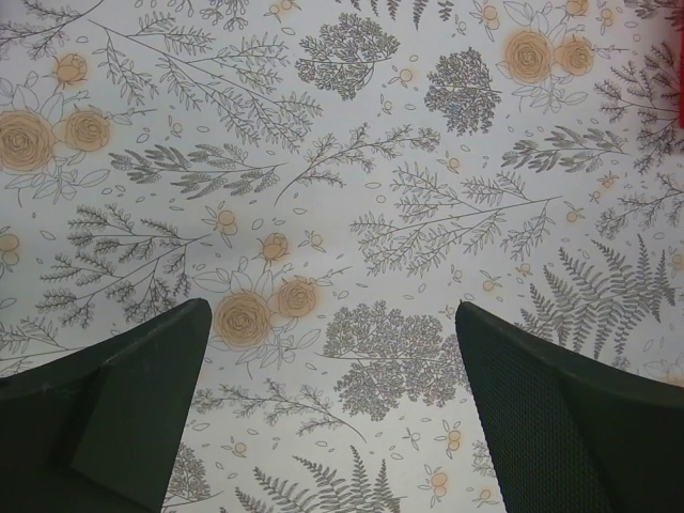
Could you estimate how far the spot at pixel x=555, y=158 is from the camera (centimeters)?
32.2

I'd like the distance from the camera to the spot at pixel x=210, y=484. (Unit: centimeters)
29.6

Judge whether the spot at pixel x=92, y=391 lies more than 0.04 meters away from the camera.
Yes.

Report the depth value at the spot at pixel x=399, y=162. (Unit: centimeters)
30.3

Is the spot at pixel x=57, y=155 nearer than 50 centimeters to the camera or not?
Yes.

